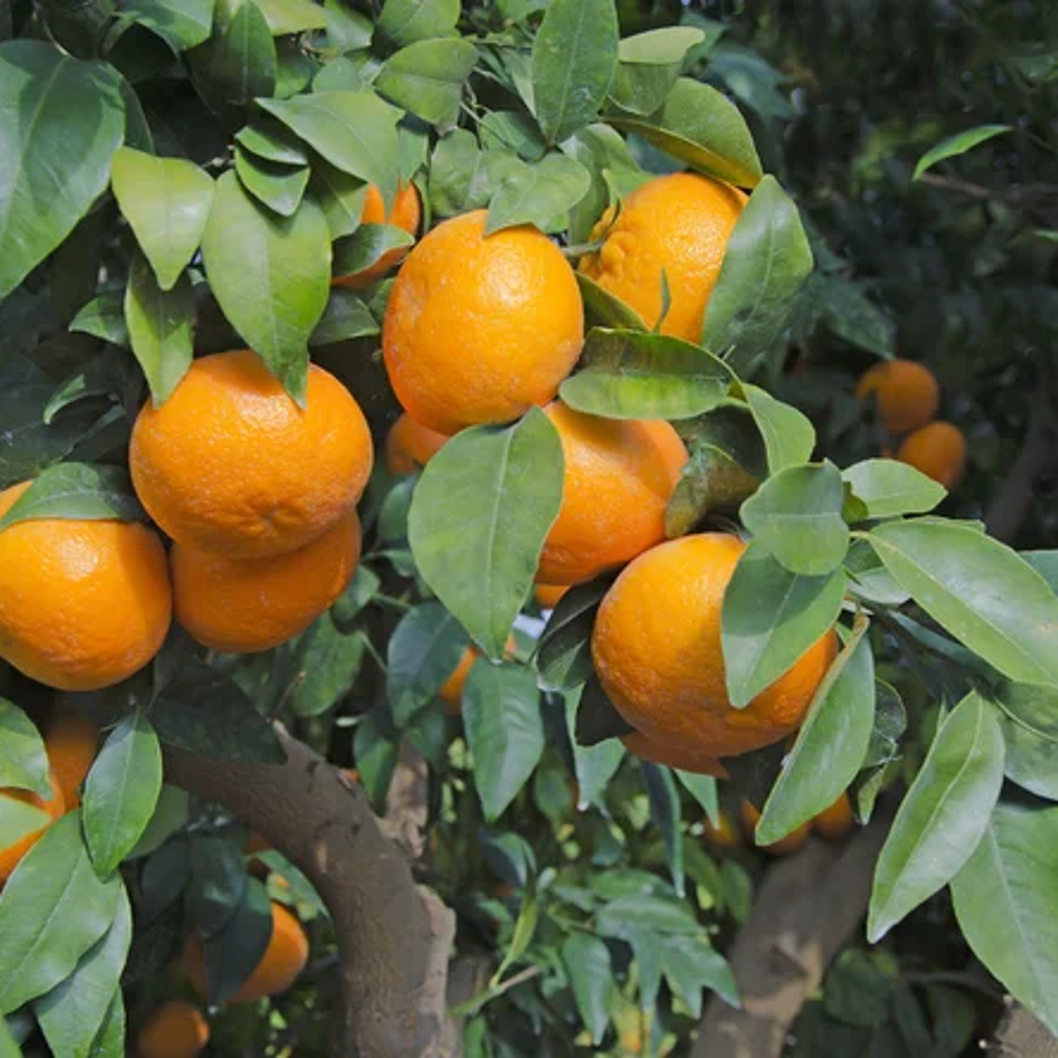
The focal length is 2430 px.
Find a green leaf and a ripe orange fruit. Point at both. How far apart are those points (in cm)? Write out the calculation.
Green leaf: pixel (22, 156), depth ≈ 71.9 cm
Ripe orange fruit: pixel (249, 458), depth ≈ 75.2 cm
Difference in the image plane ≈ 10.8 cm
Depth difference = 75.2 - 71.9 = 3.3 cm
Total distance = √(difference in the image plane² + depth difference²) = √(10.8² + 3.3²) = 11.3 cm
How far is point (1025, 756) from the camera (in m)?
0.78
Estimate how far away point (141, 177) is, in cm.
73.6
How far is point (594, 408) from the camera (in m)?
0.77
